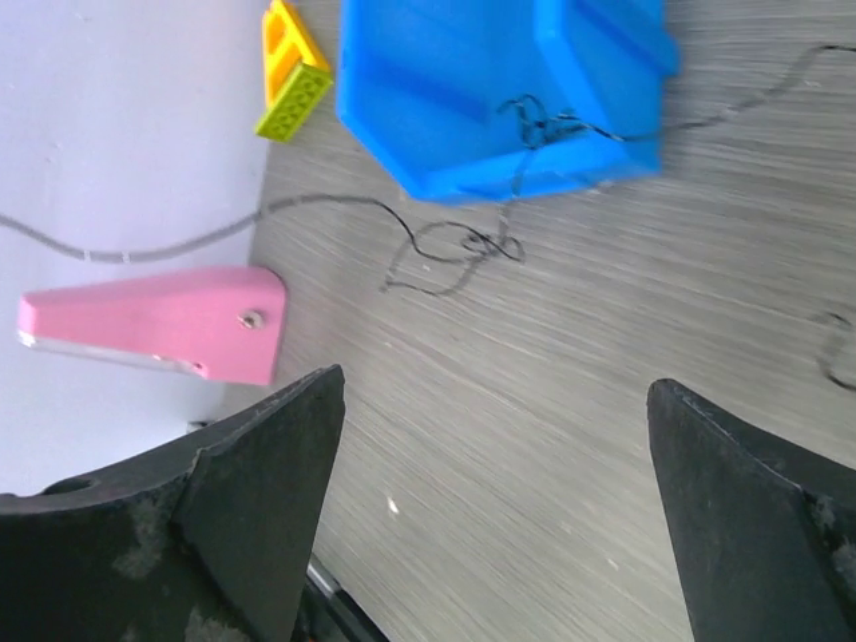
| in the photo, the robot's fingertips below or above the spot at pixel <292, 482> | above |
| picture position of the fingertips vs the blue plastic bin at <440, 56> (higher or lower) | lower |
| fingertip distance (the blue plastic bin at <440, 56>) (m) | 0.284 |
